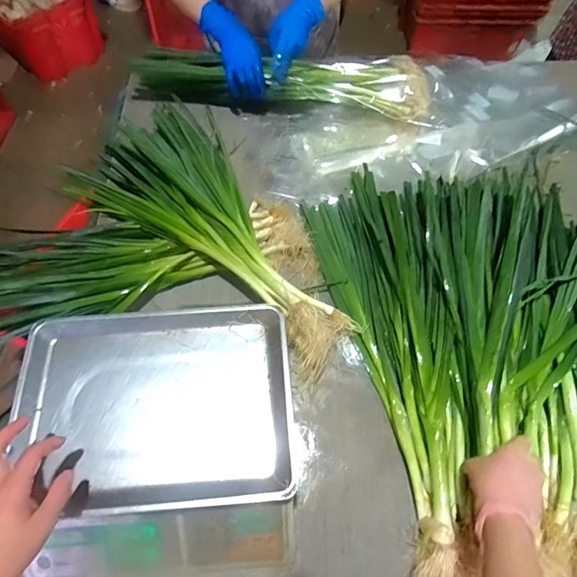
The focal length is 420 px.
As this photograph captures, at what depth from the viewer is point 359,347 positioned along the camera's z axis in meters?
0.68

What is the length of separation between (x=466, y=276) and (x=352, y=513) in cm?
39.6

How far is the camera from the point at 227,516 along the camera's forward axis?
499 mm

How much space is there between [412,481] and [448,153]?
2.031 feet

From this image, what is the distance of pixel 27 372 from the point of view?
1.745 feet

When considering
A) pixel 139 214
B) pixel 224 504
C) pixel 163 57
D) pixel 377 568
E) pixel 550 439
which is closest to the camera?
pixel 224 504

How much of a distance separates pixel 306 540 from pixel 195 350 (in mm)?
295

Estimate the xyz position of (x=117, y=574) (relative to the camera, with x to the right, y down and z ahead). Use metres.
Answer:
(-0.213, 0.355, 0.520)

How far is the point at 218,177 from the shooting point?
0.78m

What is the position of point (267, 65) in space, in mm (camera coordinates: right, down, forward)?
(-43, -452, 850)

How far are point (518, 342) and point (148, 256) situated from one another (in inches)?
24.56

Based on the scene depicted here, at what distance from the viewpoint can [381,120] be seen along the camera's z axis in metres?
0.89

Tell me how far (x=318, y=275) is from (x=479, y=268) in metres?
0.26

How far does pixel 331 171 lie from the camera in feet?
2.75

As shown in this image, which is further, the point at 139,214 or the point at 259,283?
the point at 139,214

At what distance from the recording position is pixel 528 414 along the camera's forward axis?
0.61 meters

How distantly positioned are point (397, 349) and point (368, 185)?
0.32 metres

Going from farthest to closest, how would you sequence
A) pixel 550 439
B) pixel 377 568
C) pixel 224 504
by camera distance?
pixel 550 439
pixel 377 568
pixel 224 504

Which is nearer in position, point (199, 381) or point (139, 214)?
point (199, 381)

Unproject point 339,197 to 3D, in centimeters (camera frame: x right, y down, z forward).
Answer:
(9.8, -17.5, 80.9)

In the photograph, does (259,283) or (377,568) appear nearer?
(377,568)

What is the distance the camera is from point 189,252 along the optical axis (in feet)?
2.40

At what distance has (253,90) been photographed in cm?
86.4
